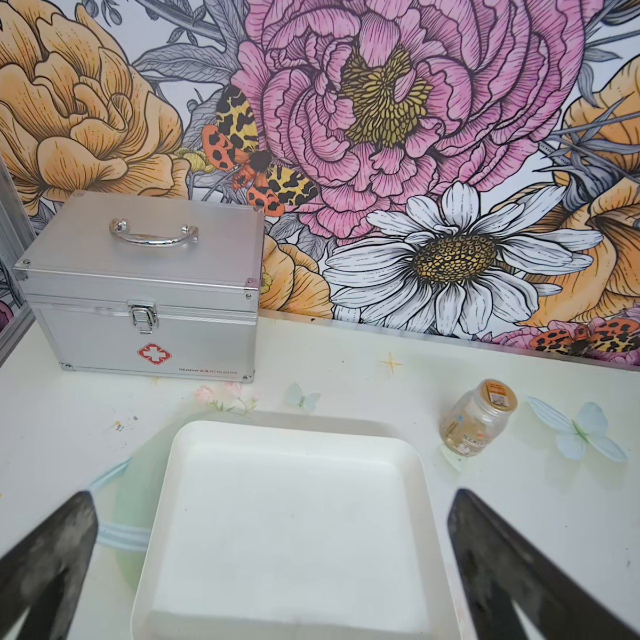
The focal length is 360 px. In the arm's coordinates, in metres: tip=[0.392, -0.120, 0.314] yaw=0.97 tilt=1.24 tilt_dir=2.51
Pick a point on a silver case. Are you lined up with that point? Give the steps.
Silver case: at (90, 281)
Where the gripper would land if it went straight down: (252, 629)
Gap right in the picture ≈ -0.182 m
Gap up in the picture ≈ 0.251 m
Picture right, in the arm's axes = (cos(yaw), sin(yaw)) = (cos(0.97), sin(0.97)) = (0.565, 0.825)
Picture up, in the arm's axes = (-sin(yaw), cos(yaw)) = (-0.825, 0.565)
Move = gap right × picture right + gap up × picture up = -0.182 × (0.565, 0.825) + 0.251 × (-0.825, 0.565) = (-0.310, -0.008) m
New position = tip + move = (0.392, -0.120) + (-0.310, -0.008) = (0.082, -0.128) m
Distance to move = √((-0.310)² + (-0.008)²) = 0.310 m
Lined up (within 0.02 m)? 0.310 ≥ 0.02, so no
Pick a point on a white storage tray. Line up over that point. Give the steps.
White storage tray: at (296, 548)
Where the gripper would land if it went straight down: (252, 629)
Gap right in the picture ≈ 0.042 m
Gap up in the picture ≈ 0.060 m
Picture right, in the arm's axes = (cos(yaw), sin(yaw)) = (cos(0.97), sin(0.97)) = (0.565, 0.825)
Picture up, in the arm's axes = (-sin(yaw), cos(yaw)) = (-0.825, 0.565)
Move = gap right × picture right + gap up × picture up = 0.042 × (0.565, 0.825) + 0.060 × (-0.825, 0.565) = (-0.026, 0.069) m
New position = tip + move = (0.392, -0.120) + (-0.026, 0.069) = (0.366, -0.051) m
Distance to move = √((-0.026)² + 0.069²) = 0.074 m
Already lined up (within 0.02 m)? 0.074 ≥ 0.02, so no
